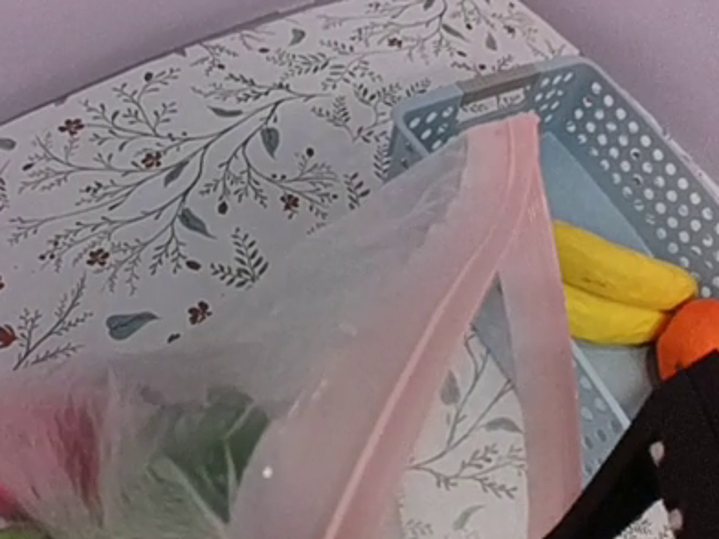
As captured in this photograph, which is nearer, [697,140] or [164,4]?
[164,4]

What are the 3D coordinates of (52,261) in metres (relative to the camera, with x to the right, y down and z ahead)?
(-0.201, -0.007, 0.376)

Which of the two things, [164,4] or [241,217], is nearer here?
[241,217]

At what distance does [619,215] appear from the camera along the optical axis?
1.642 feet

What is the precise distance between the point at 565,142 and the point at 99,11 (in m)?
0.404

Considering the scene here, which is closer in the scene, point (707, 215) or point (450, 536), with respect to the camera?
point (450, 536)

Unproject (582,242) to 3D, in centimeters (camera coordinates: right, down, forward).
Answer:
(14.5, -1.8, 39.1)

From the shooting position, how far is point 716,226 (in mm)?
428

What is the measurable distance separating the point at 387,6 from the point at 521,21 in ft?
0.502

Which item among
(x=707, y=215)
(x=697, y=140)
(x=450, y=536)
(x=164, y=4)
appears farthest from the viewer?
(x=697, y=140)

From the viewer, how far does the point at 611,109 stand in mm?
474

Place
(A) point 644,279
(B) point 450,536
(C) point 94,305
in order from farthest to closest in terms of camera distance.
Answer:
(A) point 644,279 → (C) point 94,305 → (B) point 450,536

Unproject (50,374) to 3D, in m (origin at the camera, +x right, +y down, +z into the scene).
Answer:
(-0.180, 0.061, 0.331)

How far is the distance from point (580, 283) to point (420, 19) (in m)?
0.331

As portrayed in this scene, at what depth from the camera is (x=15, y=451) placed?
0.284 meters

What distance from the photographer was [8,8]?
0.376 m

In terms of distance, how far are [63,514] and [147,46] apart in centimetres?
39.7

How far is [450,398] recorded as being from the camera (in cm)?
38.5

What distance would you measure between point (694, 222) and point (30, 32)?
529 millimetres

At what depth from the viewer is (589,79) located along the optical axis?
47.9 centimetres

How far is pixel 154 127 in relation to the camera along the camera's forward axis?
451 mm

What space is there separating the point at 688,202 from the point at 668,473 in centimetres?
39.1

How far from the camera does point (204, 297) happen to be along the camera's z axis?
0.385 m
